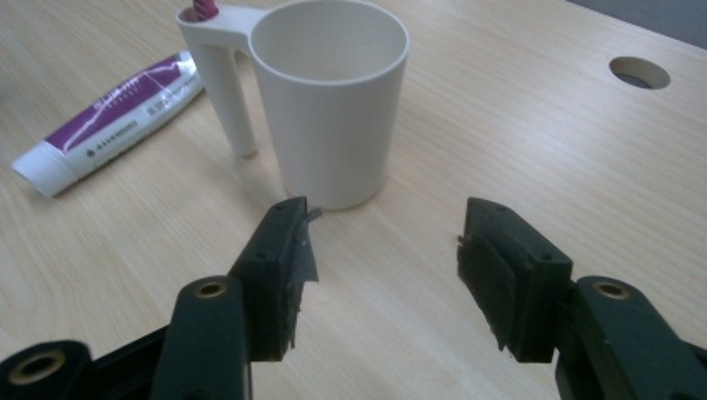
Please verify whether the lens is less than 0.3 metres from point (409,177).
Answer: Yep.
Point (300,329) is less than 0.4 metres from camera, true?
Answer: Yep.
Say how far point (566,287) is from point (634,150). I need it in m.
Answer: 0.266 metres.
